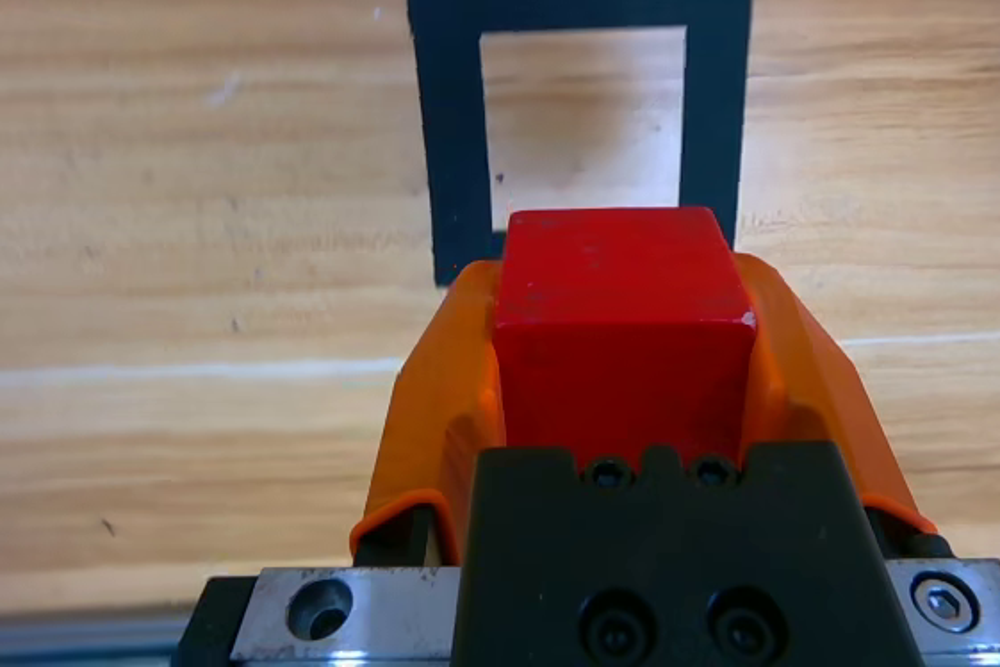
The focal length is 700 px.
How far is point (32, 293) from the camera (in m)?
0.236
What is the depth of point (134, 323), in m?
0.241
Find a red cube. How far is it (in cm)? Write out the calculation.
Position in the image: (621, 327)
Edges: (494, 340), (754, 332)
Apparent size = √((754 - 494)² + (340 - 332)²) = 260 px
Physical size ≈ 4.1 cm
Distance from the camera = focal length × physical size / apparent size = 700 × 4.1 / 260 = 11.0 cm
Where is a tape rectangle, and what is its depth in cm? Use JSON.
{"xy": [574, 106], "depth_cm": 22.0}
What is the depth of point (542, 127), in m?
0.222
